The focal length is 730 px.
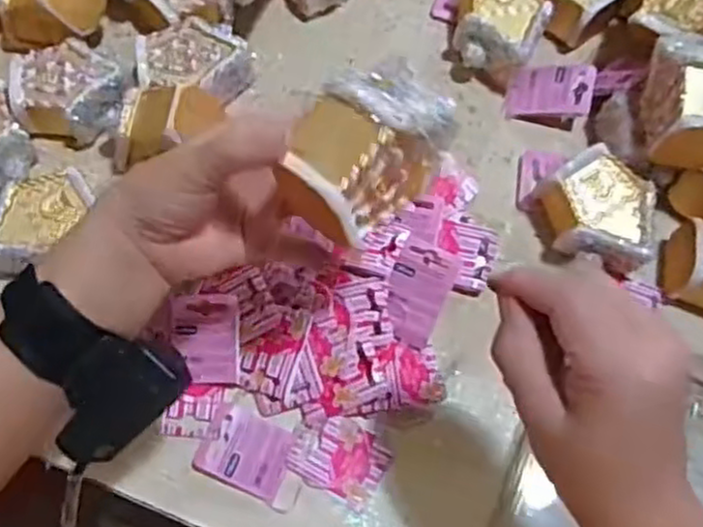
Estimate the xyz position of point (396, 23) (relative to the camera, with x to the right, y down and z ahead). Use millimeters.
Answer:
(34, -195, 600)

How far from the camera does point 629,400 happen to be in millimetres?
284

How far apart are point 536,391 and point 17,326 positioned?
243 mm

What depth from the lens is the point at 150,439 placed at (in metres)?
0.471

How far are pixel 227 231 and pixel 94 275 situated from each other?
0.237ft

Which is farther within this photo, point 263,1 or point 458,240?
point 263,1

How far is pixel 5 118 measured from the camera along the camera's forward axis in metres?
0.500

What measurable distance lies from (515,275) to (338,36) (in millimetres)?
339

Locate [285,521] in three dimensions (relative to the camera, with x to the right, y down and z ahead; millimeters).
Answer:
(-44, 167, 471)

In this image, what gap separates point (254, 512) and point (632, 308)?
28.1 centimetres

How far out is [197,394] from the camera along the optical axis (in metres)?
0.484

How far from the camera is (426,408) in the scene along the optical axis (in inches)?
19.54

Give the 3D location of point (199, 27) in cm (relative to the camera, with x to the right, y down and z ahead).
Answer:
(-11.4, -17.4, 53.1)

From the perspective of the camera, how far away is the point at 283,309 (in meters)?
0.491

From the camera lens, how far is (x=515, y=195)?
557mm

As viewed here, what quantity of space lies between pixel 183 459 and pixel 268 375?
0.257 ft

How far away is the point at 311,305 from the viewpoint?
19.36 inches

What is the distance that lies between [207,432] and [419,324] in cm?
16.0

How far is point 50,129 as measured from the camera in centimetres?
52.1

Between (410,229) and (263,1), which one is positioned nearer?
(410,229)

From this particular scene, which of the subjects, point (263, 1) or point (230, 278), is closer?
point (230, 278)
